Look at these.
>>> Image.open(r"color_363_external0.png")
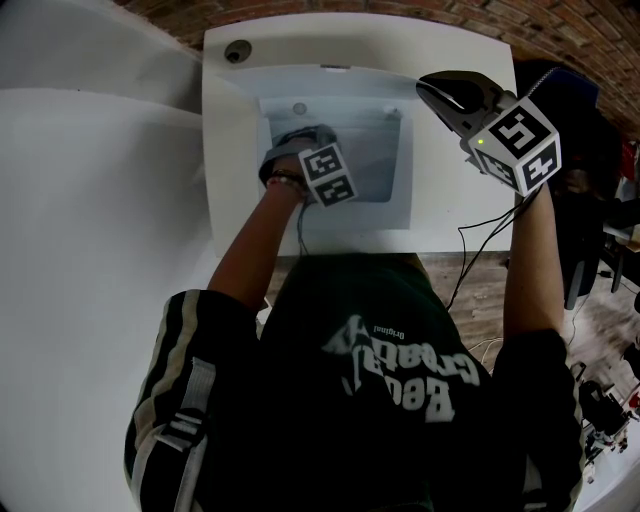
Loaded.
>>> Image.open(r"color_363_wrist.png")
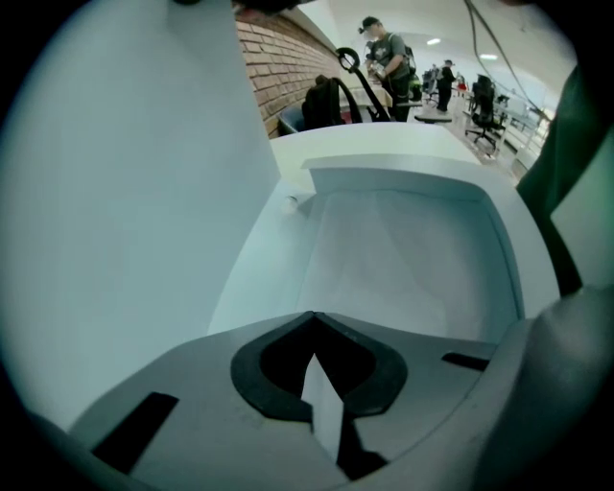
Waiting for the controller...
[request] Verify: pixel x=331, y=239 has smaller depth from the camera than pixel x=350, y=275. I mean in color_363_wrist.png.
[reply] no
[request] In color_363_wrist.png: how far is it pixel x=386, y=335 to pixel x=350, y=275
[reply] approximately 6.6 cm
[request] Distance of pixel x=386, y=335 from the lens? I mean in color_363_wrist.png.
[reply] approximately 6.5 cm
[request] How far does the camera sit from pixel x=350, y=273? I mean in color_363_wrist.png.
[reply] approximately 12.9 cm
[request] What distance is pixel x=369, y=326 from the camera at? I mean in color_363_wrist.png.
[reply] approximately 7.9 cm
